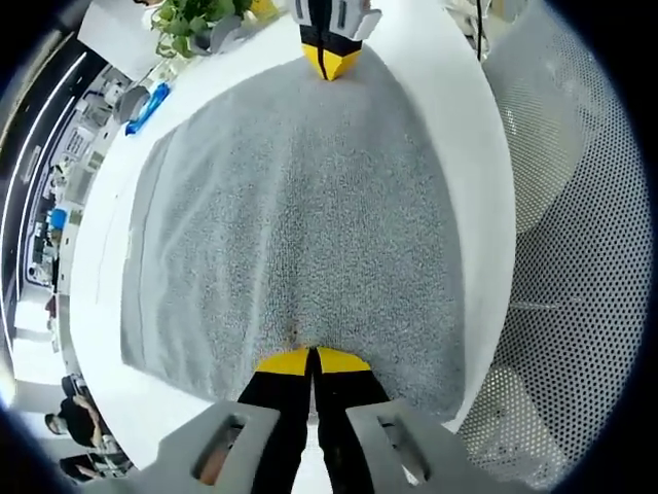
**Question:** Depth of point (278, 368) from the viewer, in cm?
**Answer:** Roughly 8 cm from the viewpoint.

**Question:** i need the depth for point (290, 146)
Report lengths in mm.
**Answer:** Around 155 mm.

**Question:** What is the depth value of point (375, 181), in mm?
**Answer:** About 128 mm from the camera.

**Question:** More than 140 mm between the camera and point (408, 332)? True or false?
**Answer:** False.

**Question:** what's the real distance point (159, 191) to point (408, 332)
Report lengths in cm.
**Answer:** About 30 cm.

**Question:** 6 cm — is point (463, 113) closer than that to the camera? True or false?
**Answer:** False.

